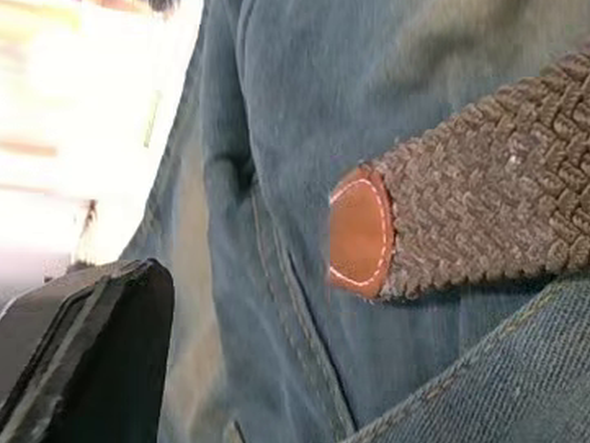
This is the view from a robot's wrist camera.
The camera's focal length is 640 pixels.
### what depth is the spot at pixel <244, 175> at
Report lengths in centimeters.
roughly 24.9 centimeters

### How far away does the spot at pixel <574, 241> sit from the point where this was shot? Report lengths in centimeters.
roughly 9.3 centimeters

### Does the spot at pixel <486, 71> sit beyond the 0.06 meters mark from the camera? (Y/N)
Y

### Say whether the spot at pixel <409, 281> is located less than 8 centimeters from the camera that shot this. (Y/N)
N

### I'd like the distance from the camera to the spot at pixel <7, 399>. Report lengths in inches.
roughly 2.4 inches

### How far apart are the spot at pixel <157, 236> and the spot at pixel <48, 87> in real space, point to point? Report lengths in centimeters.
roughly 20.8 centimeters

